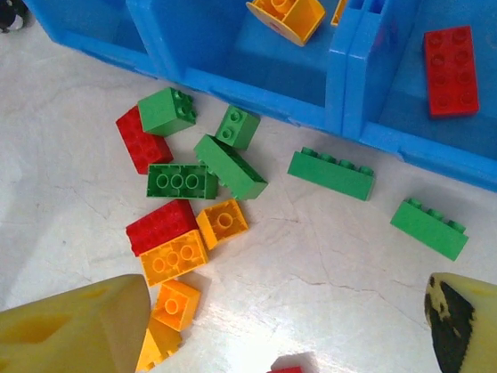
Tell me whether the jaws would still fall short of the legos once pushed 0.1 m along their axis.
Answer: yep
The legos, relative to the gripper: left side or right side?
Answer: left
